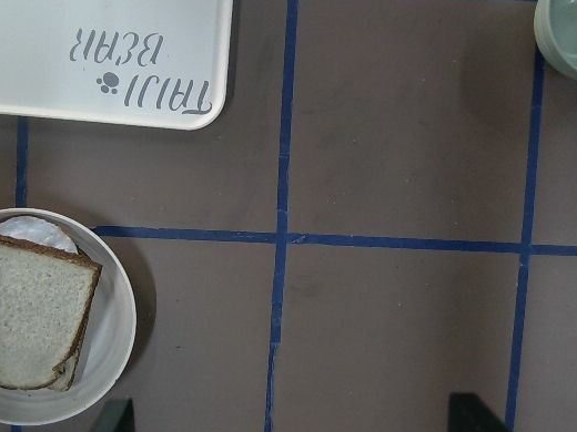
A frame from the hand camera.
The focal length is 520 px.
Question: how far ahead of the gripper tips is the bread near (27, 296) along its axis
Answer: 0.282 m.

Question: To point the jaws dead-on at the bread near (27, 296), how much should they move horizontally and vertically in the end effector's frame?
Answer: Left 0.205 m; down 0.038 m.

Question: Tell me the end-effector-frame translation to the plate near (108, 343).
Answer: Left 0.145 m; down 0.092 m; forward 0.314 m.

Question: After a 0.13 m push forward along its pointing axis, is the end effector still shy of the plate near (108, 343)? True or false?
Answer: True.

